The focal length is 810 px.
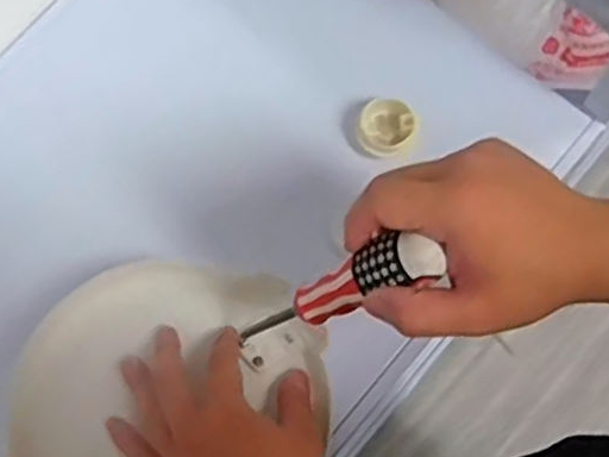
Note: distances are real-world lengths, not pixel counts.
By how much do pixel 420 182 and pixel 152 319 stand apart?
0.249 metres

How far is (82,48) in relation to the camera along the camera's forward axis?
0.774 m

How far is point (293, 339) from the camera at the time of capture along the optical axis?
55.7 cm

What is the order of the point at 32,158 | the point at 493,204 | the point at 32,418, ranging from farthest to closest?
the point at 32,158 → the point at 32,418 → the point at 493,204

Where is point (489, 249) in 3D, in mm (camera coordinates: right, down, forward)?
(88, 10, 378)

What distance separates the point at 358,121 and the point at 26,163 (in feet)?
1.087

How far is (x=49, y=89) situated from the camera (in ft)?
2.551

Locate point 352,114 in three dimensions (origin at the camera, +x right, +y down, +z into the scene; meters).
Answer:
(0.037, -0.085, 0.619)

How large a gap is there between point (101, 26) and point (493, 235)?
0.515m

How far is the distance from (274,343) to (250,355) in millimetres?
18

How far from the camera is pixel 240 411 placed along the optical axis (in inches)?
18.73

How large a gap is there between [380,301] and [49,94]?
0.488 metres

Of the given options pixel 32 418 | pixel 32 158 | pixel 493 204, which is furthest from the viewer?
pixel 32 158

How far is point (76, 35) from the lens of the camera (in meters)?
0.776

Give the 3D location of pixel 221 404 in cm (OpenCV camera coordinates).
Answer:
(-4.9, 10.6, 48.1)

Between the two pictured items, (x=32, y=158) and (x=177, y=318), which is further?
(x=32, y=158)

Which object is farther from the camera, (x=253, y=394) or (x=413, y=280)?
(x=253, y=394)

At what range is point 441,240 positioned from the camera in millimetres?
388

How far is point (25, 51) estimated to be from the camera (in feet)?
2.565

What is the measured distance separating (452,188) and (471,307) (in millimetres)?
58

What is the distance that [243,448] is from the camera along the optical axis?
462 mm

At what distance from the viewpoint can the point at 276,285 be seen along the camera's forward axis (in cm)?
56.6

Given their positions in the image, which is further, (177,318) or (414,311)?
(177,318)
